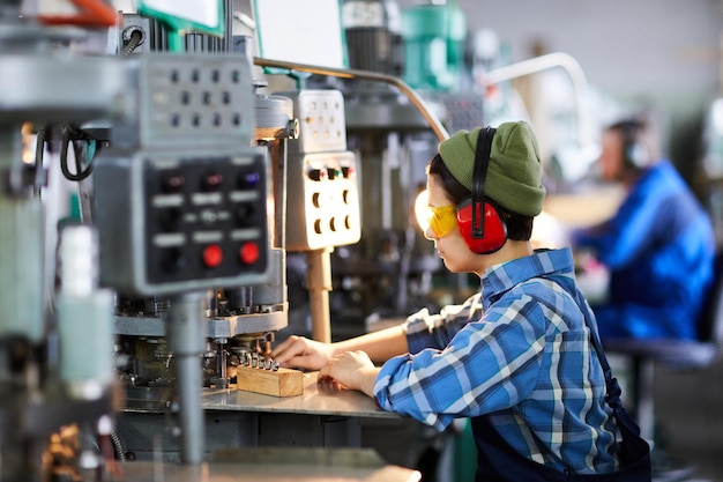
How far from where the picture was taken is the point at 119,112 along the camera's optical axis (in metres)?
1.46

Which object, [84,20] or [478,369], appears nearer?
[84,20]

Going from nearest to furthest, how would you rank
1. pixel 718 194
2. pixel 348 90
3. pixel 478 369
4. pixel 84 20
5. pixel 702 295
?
pixel 84 20 < pixel 478 369 < pixel 348 90 < pixel 702 295 < pixel 718 194

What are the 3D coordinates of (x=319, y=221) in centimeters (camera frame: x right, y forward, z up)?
(-9, 238, 4)

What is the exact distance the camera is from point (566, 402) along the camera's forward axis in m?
2.09

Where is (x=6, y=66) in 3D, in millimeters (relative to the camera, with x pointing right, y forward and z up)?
(-406, 1333, 200)

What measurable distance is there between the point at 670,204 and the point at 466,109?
1432 mm

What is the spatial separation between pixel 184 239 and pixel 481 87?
11.1 ft

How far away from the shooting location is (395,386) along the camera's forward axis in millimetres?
2016

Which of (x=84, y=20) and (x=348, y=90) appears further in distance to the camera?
(x=348, y=90)

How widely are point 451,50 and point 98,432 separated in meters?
3.27

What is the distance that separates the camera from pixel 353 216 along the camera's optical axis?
8.04ft

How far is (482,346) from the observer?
200cm

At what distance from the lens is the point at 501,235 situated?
2156 millimetres

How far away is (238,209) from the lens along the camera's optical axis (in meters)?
1.59

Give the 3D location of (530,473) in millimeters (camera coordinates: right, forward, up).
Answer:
(307, 2111, -421)

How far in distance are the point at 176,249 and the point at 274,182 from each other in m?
0.81

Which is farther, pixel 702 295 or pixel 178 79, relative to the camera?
pixel 702 295

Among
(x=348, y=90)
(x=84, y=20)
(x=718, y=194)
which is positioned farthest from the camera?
(x=718, y=194)

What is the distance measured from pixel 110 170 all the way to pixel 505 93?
179 inches

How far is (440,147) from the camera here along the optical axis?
7.19 ft

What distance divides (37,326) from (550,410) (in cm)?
101

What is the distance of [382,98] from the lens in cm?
356
